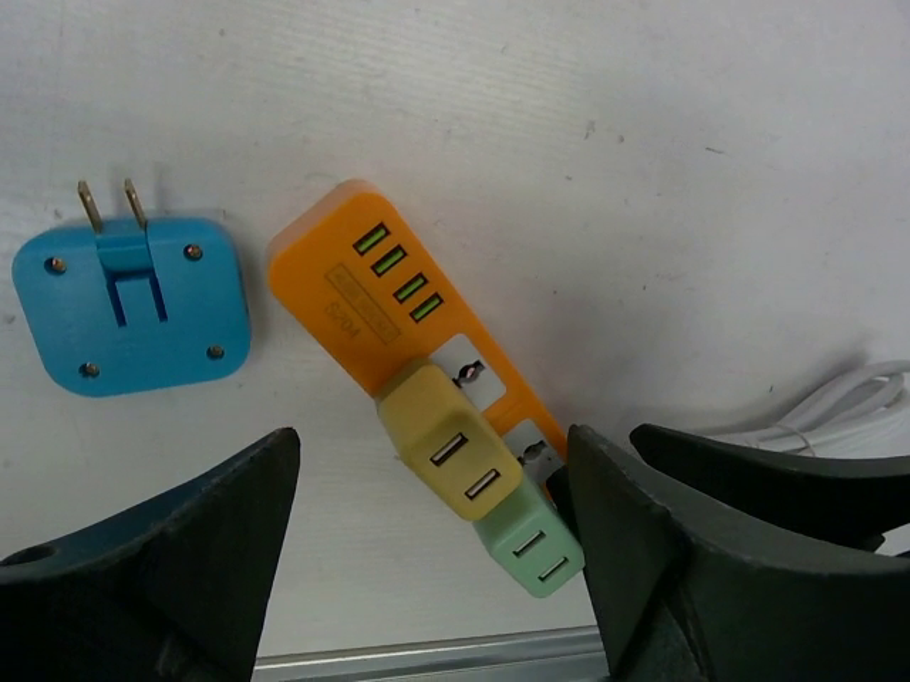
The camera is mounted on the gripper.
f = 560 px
Operator: Which direction, right or left, is a sideways-moving arm going if it passes over the yellow plug at (444,439) before the blue plug at (134,304)?
Robot: left
Operator: If you cut out the blue plug at (134,304) and the yellow plug at (444,439) and pasted them in a row reversing their left-to-right order, which would be leftmost, the blue plug at (134,304) or the yellow plug at (444,439)?
Robot: the yellow plug
